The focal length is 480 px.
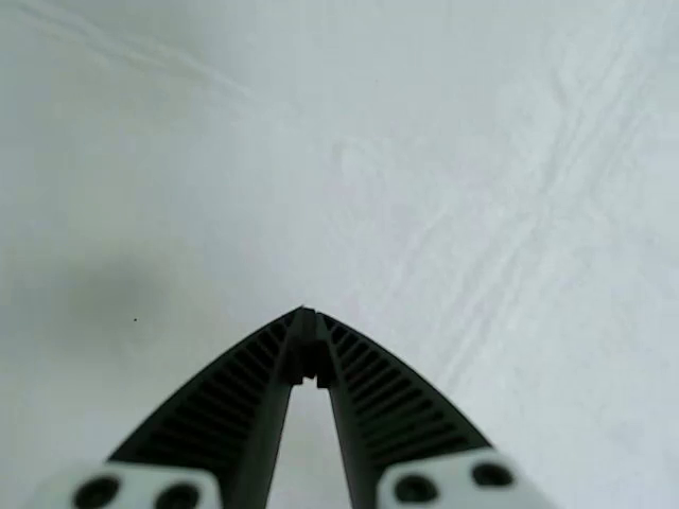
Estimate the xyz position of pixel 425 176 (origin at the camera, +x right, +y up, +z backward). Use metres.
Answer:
(0.035, 0.032, -0.193)

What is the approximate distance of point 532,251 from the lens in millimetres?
201

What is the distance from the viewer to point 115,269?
0.691 ft

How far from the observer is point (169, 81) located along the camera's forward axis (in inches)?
7.35

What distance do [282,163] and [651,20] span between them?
14.7 centimetres

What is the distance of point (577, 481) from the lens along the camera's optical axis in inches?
9.22

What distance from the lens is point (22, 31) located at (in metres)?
0.184

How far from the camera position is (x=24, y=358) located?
0.741ft

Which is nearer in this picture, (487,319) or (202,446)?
(202,446)

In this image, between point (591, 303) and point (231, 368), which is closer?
point (231, 368)

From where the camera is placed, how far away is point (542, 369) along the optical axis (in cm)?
21.7

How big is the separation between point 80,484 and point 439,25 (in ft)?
0.577

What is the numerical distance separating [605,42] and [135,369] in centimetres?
23.9

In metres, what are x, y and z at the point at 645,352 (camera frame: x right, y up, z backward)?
(0.135, -0.043, -0.212)

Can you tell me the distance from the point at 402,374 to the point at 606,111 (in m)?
0.144

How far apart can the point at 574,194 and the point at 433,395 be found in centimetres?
13.4

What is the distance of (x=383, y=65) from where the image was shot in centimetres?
18.2

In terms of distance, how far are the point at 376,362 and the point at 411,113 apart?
11.3 cm

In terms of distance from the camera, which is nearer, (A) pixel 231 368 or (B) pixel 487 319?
(A) pixel 231 368

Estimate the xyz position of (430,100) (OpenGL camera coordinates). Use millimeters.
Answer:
(35, 60, -185)

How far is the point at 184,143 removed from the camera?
19.3 centimetres
